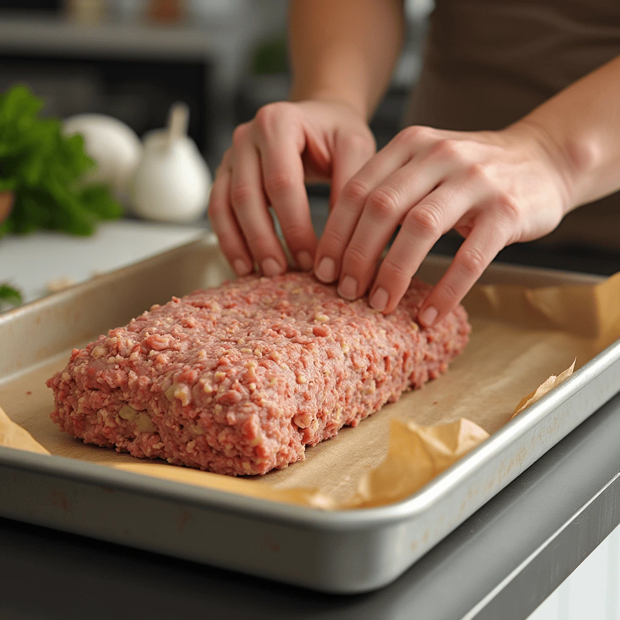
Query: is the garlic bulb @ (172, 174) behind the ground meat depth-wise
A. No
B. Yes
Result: B
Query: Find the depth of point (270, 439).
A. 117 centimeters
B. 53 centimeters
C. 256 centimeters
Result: B
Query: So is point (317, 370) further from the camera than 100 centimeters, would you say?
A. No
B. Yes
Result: A
